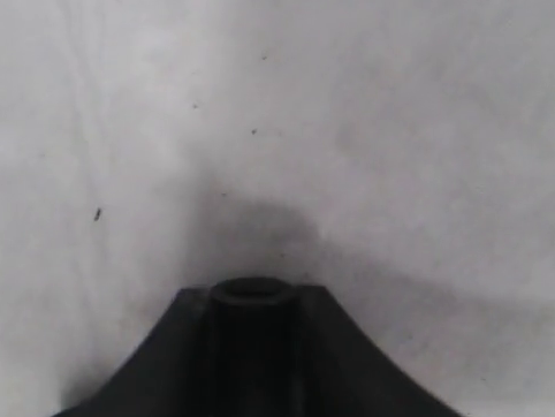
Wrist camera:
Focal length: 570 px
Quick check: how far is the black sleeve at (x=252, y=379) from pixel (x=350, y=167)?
4.7 centimeters
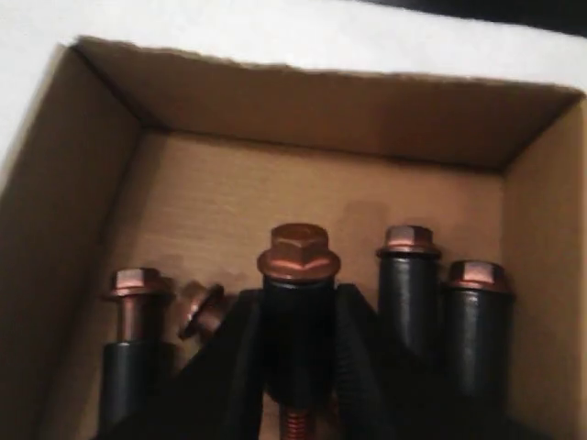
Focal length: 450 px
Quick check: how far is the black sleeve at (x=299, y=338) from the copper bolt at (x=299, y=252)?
2.0 centimeters
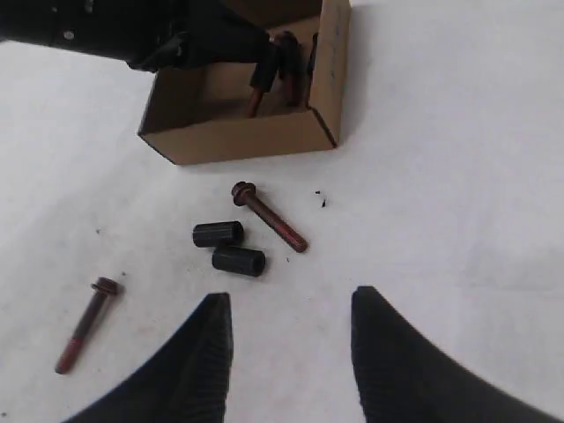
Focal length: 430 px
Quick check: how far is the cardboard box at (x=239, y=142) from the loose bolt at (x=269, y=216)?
5.7 centimeters
